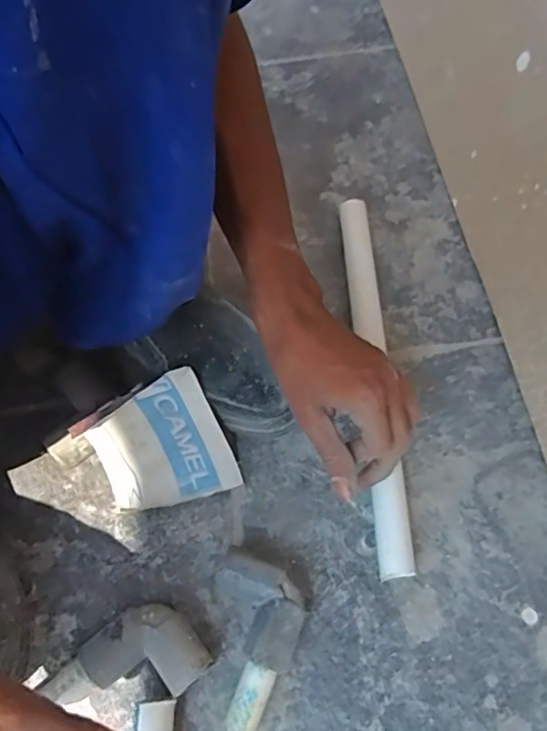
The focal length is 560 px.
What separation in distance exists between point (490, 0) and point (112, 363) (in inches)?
18.26

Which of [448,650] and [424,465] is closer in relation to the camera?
[448,650]

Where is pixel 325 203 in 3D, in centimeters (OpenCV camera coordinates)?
(5.4, -16.1, 56.8)

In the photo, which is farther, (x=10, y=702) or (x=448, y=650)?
(x=448, y=650)

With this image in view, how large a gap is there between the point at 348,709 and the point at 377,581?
0.281ft

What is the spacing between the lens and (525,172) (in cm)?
46.0

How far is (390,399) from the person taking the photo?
1.165 ft

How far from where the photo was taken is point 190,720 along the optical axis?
1.216 ft

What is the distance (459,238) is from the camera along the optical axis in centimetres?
53.5

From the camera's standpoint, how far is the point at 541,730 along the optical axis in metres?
0.35

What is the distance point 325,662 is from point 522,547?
0.551ft

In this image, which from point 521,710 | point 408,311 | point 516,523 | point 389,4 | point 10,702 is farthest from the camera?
point 389,4

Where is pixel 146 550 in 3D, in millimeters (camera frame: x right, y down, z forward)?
(-96, 141, 426)

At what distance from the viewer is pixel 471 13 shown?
529mm

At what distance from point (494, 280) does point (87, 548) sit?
1.330 feet

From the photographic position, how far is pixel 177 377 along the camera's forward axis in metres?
0.42

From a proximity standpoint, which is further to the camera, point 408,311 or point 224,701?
point 408,311

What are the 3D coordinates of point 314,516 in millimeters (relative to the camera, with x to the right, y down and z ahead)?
(32, 117, 429)

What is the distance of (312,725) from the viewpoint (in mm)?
364

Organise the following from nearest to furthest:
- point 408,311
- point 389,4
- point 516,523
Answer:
point 516,523 < point 408,311 < point 389,4

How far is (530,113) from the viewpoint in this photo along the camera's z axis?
456mm

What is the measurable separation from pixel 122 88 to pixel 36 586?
357mm

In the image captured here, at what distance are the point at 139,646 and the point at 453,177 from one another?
1.608ft
